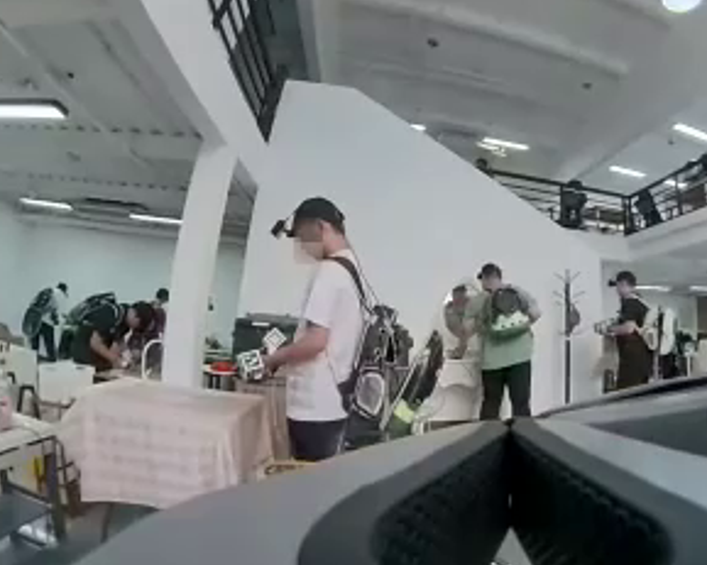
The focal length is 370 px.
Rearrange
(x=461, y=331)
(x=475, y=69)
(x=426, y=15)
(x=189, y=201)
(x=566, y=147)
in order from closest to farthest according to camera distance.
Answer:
(x=189, y=201) → (x=461, y=331) → (x=426, y=15) → (x=475, y=69) → (x=566, y=147)

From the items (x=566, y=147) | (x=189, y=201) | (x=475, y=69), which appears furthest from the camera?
(x=566, y=147)

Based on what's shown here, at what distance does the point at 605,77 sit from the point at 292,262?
19.019 feet

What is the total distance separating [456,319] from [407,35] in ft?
15.283

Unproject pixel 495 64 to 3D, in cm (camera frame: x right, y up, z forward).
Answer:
(213.3, 371.1, 525.6)

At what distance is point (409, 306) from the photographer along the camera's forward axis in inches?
146.70

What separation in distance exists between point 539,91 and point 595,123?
1360 mm

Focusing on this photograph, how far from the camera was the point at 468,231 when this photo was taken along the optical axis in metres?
3.841

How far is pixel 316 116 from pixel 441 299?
256.1 centimetres

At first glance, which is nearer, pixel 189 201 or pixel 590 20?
pixel 189 201

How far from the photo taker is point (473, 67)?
544.3 cm

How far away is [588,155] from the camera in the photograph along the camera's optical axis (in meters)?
5.768

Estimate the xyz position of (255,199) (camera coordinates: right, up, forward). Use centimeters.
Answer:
(-106.3, 86.1, 409.7)

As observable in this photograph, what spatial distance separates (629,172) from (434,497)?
328.13 inches

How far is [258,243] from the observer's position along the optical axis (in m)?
3.993

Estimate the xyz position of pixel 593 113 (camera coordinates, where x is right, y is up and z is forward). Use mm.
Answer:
(4351, 3312, 5512)

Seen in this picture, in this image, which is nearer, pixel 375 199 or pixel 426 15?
pixel 375 199

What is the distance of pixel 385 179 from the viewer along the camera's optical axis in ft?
13.144

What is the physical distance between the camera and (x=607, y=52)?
4.307m

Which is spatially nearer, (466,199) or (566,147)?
(466,199)

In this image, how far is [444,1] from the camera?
4586 mm

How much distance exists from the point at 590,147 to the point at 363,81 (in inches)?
179.79

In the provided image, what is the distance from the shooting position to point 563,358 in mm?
3462
